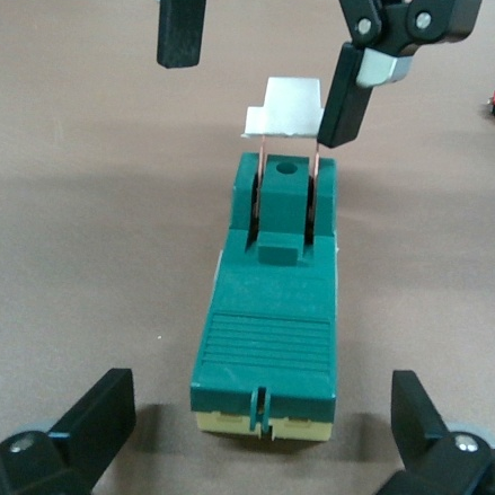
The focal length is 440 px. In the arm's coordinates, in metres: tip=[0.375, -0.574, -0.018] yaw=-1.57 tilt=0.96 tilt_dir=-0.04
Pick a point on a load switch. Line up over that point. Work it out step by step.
Load switch: at (271, 320)
Going straight down, the gripper lands at: (263, 394)
Gap right in the picture ≈ 0.003 m
Gap up in the picture ≈ 0.005 m
Picture right, in the arm's axes = (cos(yaw), sin(yaw)) = (cos(-1.57), sin(-1.57)) = (0.001, -1.000)
Picture up, in the arm's axes = (-sin(yaw), cos(yaw)) = (1.000, 0.001)
Move = gap right × picture right + gap up × picture up = 0.003 × (0.001, -1.000) + 0.005 × (1.000, 0.001) = (0.005, -0.003) m
Goal = tip + move = (0.375, -0.574) + (0.005, -0.003) = (0.380, -0.577) m
Distance to move = √(0.005² + (-0.003)²) = 0.006 m
Lined up already (within 0.02 m)? 0.006 < 0.02, so yes
